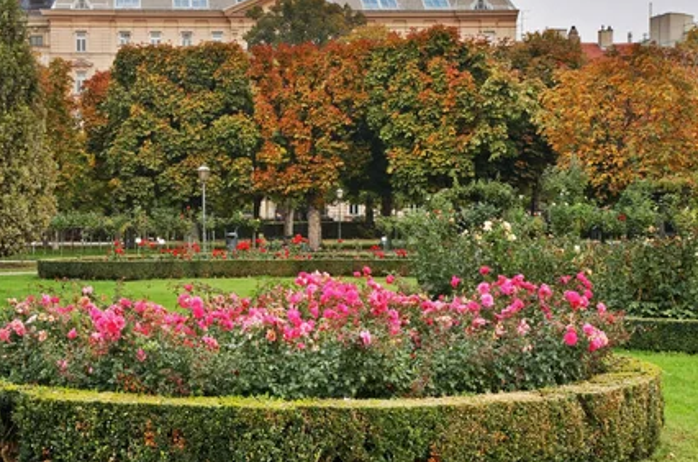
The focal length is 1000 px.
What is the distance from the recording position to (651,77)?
3518 centimetres

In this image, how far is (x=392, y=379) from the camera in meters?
6.76

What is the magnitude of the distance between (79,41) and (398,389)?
65111mm

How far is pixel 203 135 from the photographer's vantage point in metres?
38.5

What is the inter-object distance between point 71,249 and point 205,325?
109ft

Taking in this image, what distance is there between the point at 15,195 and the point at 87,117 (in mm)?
16674

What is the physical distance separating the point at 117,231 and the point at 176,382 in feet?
93.4

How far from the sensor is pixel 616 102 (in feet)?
114

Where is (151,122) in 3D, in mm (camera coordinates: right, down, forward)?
(-7670, -4235, 38429)

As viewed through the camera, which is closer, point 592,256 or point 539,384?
point 539,384

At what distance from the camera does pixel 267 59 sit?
3957 centimetres

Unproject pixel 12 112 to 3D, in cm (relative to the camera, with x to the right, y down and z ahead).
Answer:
(-967, -341, 2820)

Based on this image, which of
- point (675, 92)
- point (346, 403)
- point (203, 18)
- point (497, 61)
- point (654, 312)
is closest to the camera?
point (346, 403)

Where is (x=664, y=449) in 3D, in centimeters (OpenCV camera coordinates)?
(237, 165, 767)

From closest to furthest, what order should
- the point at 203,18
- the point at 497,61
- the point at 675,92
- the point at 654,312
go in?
the point at 654,312 < the point at 675,92 < the point at 497,61 < the point at 203,18

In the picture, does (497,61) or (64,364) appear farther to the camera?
(497,61)

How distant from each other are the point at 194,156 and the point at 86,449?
3259cm

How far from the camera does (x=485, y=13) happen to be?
69666 mm

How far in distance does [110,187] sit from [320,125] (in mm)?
9671

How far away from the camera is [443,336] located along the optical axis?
7.50 m

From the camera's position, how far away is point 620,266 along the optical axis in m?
13.9

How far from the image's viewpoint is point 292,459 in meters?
6.16
